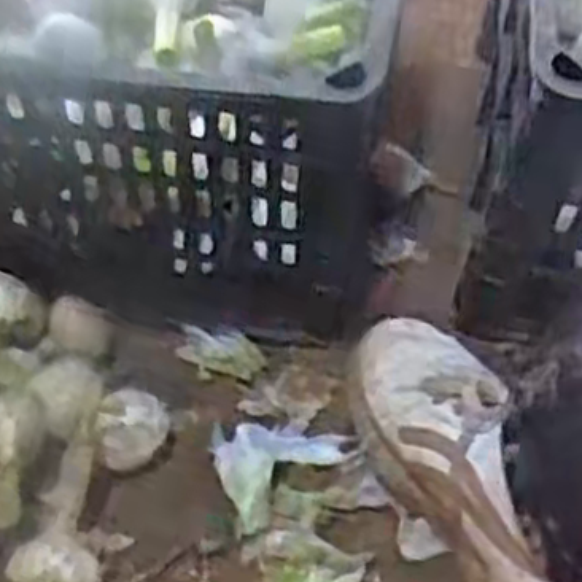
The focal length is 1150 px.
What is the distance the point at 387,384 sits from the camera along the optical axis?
2.263ft

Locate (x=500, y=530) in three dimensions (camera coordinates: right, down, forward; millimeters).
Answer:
(110, 127, 614)

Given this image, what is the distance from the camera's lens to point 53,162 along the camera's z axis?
2.265 feet

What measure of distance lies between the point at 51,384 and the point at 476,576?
10.97 inches

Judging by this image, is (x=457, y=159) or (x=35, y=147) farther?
(x=457, y=159)

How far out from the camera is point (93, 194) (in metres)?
0.706

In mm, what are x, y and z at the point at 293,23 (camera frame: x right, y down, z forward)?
(1, -173, 754)

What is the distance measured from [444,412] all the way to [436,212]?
217mm

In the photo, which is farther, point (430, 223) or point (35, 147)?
point (430, 223)

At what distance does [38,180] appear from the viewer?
70.4 centimetres

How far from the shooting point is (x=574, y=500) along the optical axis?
57.6 cm

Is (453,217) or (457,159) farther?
(457,159)

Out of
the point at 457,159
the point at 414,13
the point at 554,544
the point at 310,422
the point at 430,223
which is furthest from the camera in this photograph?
the point at 414,13

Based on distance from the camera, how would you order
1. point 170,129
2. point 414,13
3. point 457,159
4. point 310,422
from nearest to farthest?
1. point 170,129
2. point 310,422
3. point 457,159
4. point 414,13

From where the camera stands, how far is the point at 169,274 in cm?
75.1

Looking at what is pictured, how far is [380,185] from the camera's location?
80.7cm

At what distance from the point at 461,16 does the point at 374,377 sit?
1.596 feet

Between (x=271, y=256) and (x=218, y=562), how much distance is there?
0.191 meters

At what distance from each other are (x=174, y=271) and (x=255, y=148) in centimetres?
12.8

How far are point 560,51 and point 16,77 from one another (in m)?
0.294

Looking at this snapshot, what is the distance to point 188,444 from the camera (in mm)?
742

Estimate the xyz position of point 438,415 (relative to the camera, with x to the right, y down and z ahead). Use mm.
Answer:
(83, 71, 655)

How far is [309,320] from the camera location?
769 mm
